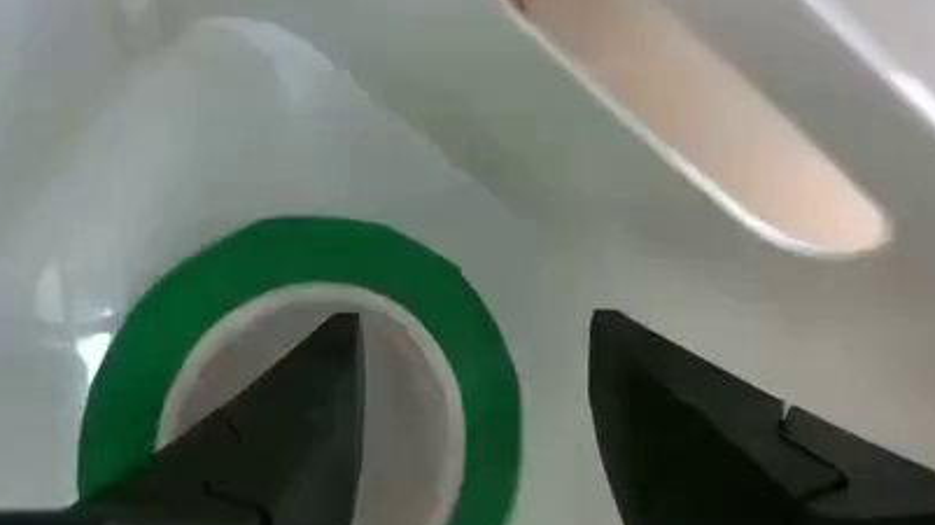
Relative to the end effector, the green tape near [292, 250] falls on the left.
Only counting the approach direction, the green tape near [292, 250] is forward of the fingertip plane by 0.022 m.
